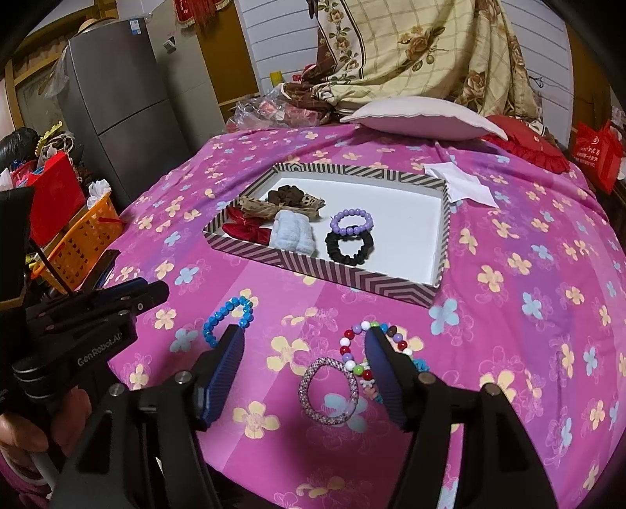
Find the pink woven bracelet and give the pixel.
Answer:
(328, 391)

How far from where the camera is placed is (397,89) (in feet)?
2.28

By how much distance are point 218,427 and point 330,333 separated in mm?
150

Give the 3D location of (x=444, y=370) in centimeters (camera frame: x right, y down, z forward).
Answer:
(13.1, 9.4, 17.8)

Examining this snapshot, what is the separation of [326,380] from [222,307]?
15.1 centimetres

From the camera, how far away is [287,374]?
0.701ft

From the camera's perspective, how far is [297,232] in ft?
0.94

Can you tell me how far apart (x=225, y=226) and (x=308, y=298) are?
151 millimetres

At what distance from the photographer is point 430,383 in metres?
0.07

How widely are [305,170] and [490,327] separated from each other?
16.15 inches

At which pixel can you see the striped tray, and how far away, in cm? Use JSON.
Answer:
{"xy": [352, 278], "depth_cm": 25.2}

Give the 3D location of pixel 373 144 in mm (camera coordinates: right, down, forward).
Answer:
(186, -322, 547)

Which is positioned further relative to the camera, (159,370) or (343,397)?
(159,370)

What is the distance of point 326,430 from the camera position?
0.17 m

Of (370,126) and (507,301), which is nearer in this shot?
(507,301)

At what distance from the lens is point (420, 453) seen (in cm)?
4.2

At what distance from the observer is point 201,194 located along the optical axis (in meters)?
0.50

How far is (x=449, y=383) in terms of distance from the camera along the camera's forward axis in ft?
0.55

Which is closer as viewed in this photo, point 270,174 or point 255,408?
point 255,408

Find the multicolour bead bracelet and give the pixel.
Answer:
[358, 370]
